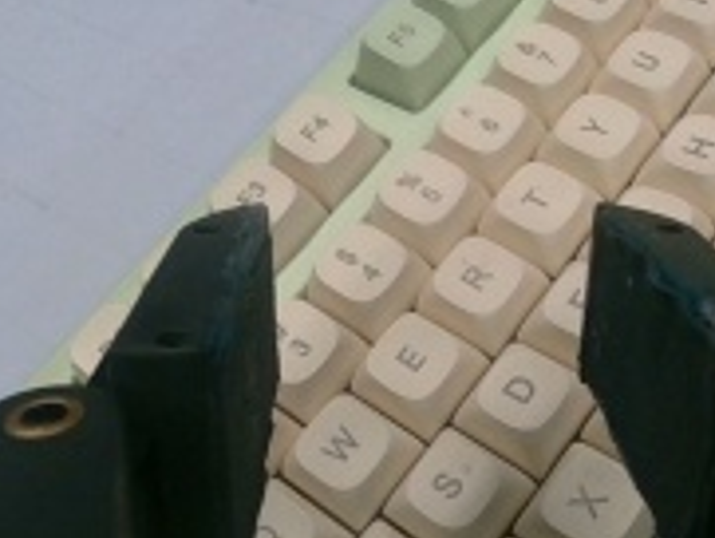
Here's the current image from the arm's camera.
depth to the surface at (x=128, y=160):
0.24 m.
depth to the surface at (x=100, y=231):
0.23 m.
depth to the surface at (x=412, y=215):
0.16 m.
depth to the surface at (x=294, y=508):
0.13 m.
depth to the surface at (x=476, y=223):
0.16 m.
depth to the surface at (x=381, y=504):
0.13 m.
